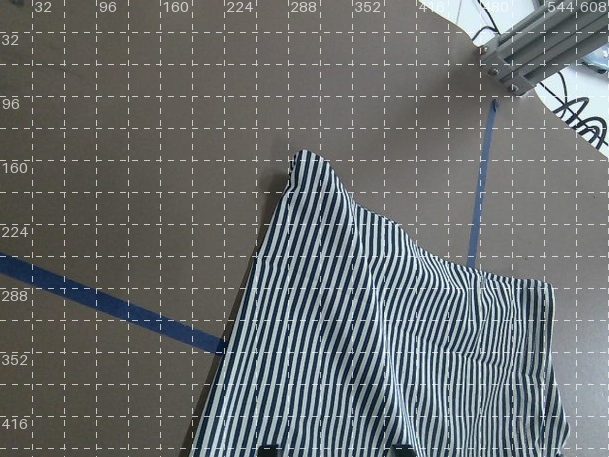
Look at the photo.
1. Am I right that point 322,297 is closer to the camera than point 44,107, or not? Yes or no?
No
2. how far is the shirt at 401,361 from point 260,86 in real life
Around 9.3 inches, point to point.
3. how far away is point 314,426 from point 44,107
Straight line: 10.2 inches.
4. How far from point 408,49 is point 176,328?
Estimated: 13.6 inches.
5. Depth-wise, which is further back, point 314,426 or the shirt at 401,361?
The shirt at 401,361, it's more distant.
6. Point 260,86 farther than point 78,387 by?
Just about 4.3 inches.
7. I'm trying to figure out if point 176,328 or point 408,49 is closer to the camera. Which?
point 176,328
